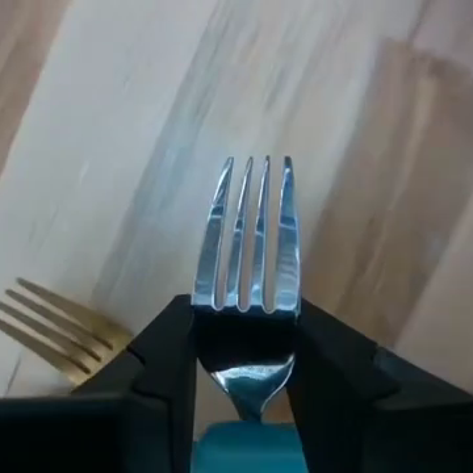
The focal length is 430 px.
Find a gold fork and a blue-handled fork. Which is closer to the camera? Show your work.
Gold fork: pixel (51, 334), depth ~ 13.4 cm
Blue-handled fork: pixel (233, 279), depth ~ 9.2 cm
Comparison: 9.2 < 13.4
Closer to the camera: blue-handled fork
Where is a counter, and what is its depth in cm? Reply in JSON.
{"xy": [434, 197], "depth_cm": 11.6}
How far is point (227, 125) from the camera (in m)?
0.12
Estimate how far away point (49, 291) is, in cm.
13.5
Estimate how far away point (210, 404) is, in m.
0.13
